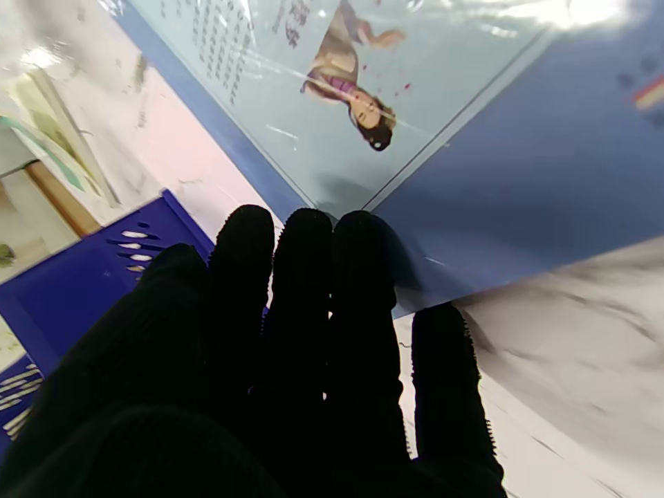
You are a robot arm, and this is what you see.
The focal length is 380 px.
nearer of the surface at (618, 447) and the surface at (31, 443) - The surface at (31, 443).
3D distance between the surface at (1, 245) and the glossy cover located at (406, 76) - 1069 millimeters.
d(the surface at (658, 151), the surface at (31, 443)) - 108 millimeters.
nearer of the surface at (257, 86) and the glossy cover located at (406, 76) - The glossy cover located at (406, 76).
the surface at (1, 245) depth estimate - 807 millimeters.
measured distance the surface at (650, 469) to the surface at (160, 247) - 252 millimeters.
